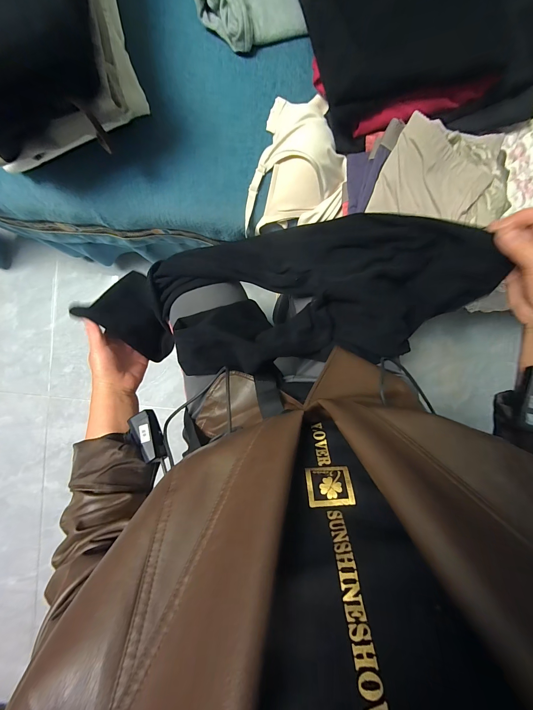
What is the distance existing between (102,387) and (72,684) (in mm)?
329

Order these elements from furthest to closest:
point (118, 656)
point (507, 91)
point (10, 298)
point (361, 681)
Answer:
1. point (10, 298)
2. point (507, 91)
3. point (118, 656)
4. point (361, 681)

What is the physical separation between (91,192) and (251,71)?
33.0cm

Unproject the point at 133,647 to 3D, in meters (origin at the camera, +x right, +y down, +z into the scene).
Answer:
(-0.069, 0.152, 0.148)

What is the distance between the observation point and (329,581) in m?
0.16

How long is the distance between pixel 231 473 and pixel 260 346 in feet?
0.72

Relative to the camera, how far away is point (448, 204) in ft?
1.35

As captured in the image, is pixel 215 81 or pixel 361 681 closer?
pixel 361 681

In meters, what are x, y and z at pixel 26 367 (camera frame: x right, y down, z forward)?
(-0.726, 0.038, 0.860)

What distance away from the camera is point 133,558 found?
0.579ft

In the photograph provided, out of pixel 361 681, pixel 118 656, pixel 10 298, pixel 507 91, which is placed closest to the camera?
pixel 361 681

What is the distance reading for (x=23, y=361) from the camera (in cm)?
86.2

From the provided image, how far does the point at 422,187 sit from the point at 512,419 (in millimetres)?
329

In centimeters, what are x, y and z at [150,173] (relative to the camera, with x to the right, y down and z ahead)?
(-19.4, -30.3, 47.5)

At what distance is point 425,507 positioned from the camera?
158 mm

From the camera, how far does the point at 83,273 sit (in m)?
0.87

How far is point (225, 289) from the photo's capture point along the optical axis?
440mm

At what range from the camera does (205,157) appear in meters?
0.47

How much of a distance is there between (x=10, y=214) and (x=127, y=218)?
23.1 centimetres

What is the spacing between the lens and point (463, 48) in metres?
0.38

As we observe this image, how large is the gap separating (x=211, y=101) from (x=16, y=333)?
0.86m

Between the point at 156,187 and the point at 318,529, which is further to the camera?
the point at 156,187
